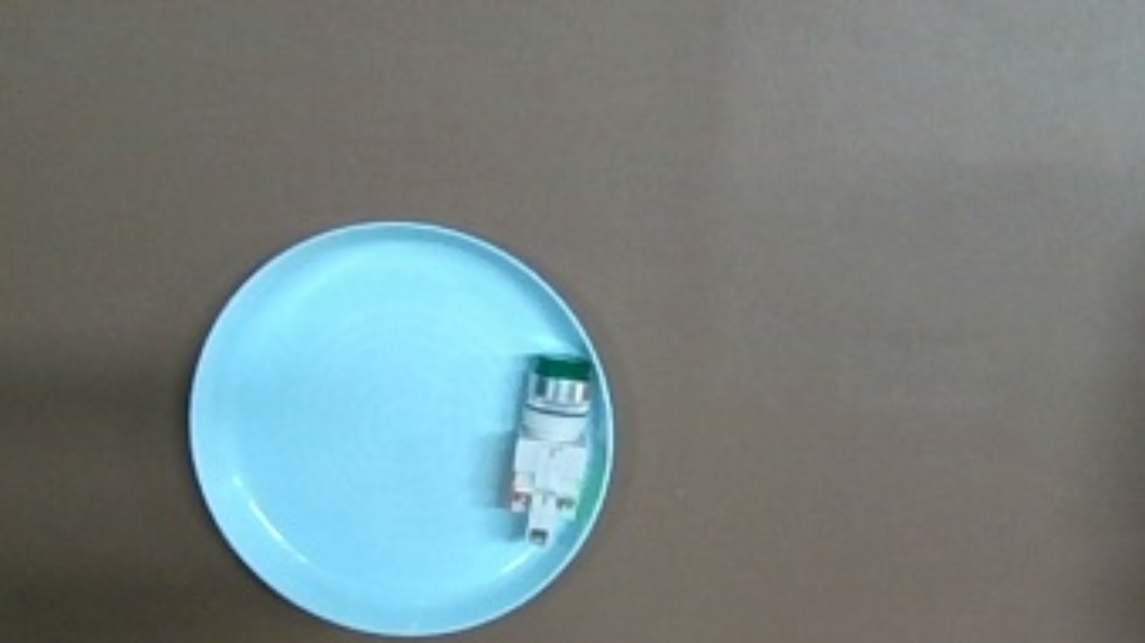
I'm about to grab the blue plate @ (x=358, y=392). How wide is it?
7.3 inches.
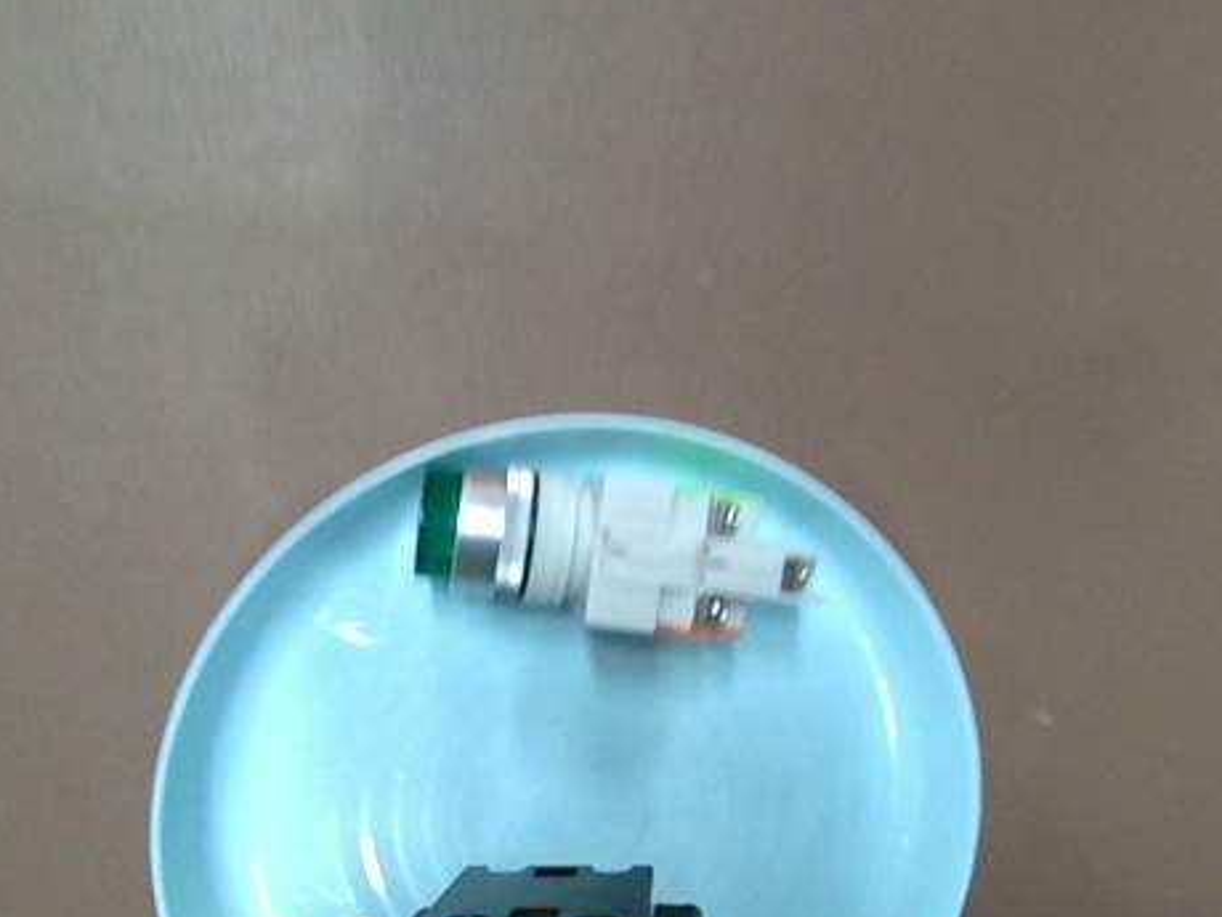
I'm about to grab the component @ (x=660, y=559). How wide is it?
1.2 inches.
